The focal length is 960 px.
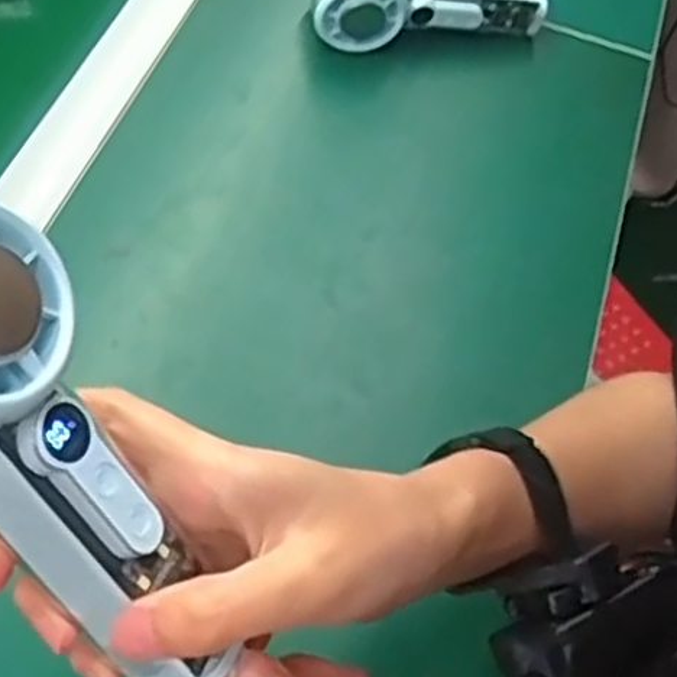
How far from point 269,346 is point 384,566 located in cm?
23.3

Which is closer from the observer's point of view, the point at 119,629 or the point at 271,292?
the point at 119,629

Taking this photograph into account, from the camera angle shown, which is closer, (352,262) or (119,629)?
(119,629)

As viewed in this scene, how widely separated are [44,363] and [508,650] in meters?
0.193

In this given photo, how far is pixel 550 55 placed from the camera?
648mm

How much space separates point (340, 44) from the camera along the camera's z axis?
59.7 cm

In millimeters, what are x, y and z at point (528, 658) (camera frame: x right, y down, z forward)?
(63, 105, 336)

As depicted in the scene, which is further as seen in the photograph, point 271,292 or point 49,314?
point 271,292

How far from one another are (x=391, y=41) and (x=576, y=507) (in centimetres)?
32.6

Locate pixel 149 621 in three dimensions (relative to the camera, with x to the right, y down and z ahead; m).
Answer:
(-0.049, 0.072, 0.257)

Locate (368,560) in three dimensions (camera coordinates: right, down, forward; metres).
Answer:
(0.008, 0.060, 0.275)

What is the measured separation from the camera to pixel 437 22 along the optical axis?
609 millimetres

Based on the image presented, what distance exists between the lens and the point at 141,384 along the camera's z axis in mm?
484

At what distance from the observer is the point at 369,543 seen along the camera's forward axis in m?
0.277

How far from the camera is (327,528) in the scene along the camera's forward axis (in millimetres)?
272

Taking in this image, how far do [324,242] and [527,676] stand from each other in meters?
0.267

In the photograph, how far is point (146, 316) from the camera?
1.623 feet

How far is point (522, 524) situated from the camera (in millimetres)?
346

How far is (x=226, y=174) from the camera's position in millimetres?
548

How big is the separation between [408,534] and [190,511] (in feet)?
0.210

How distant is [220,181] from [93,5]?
26.15 inches
